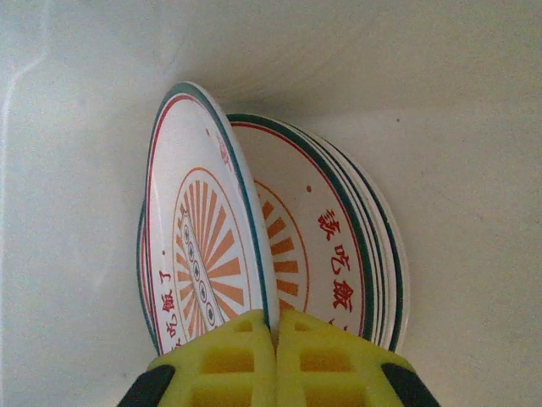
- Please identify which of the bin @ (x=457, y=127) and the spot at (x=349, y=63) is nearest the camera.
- the bin @ (x=457, y=127)
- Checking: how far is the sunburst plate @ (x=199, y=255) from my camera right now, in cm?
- 16.7 cm
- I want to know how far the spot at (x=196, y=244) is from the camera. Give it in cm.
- 16.8 cm
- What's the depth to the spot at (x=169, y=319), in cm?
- 21.0 cm
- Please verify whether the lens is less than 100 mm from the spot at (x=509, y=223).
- no
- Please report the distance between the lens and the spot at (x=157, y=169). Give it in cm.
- 19.3 cm
